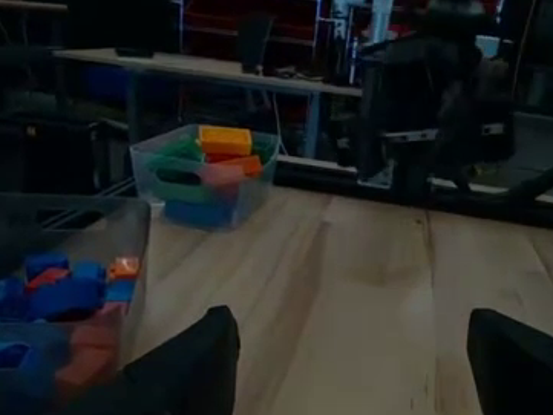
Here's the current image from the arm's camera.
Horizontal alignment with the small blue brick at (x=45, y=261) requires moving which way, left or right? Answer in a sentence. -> Relative to my fingers, the small blue brick at (x=45, y=261) is on my left.
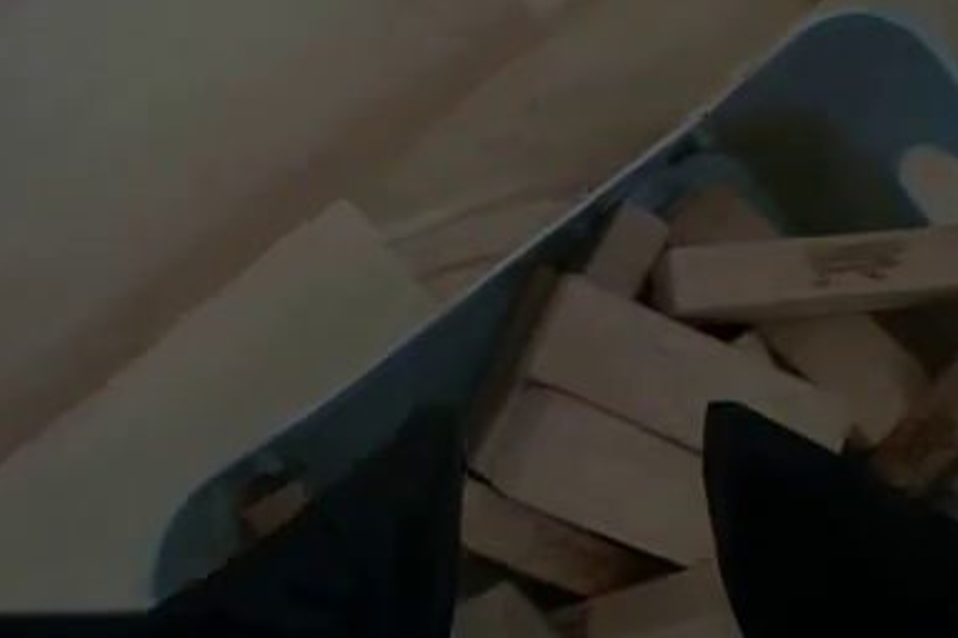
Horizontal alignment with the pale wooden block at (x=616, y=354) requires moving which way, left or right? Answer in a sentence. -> Relative to my fingers, the pale wooden block at (x=616, y=354) is on my right.
